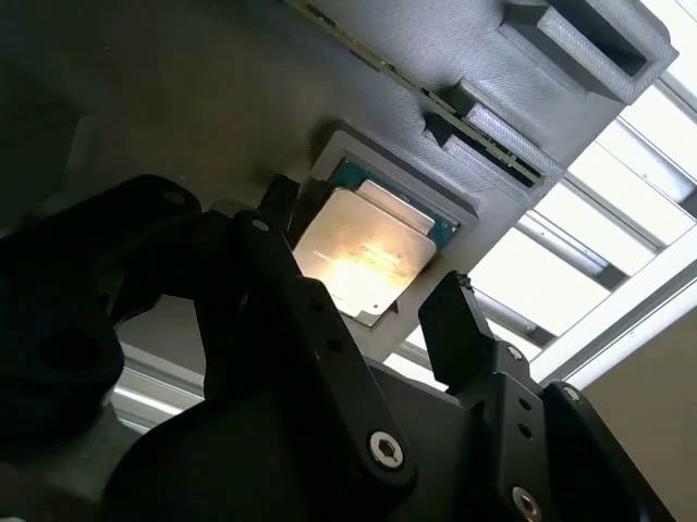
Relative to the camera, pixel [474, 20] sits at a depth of 12 cm.
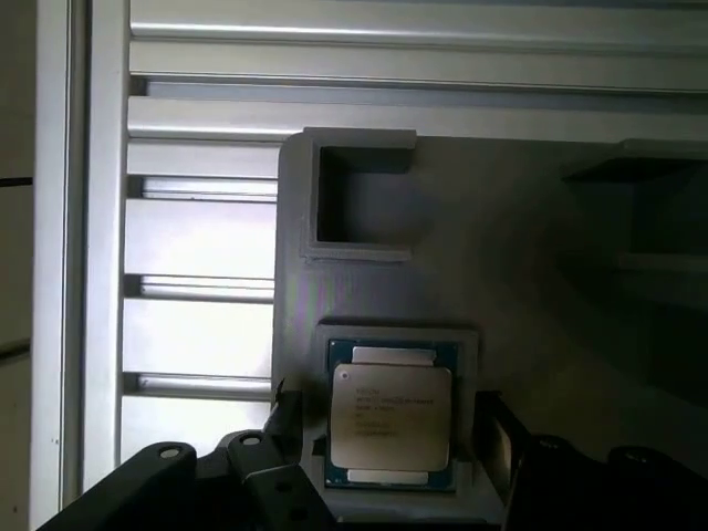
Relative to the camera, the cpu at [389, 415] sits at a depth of 15 cm.
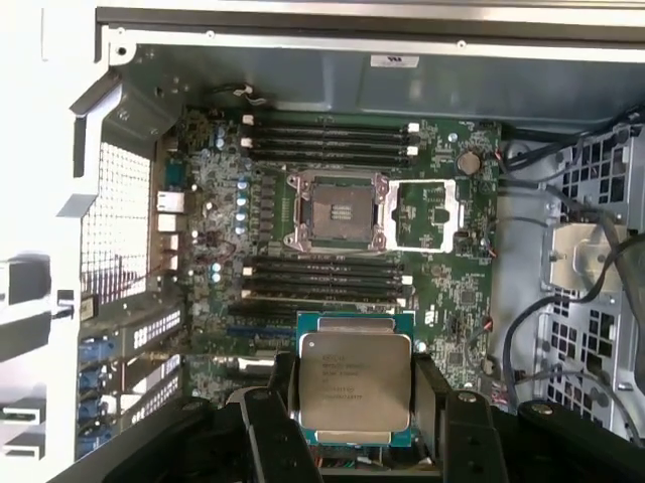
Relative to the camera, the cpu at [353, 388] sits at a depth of 15 cm.
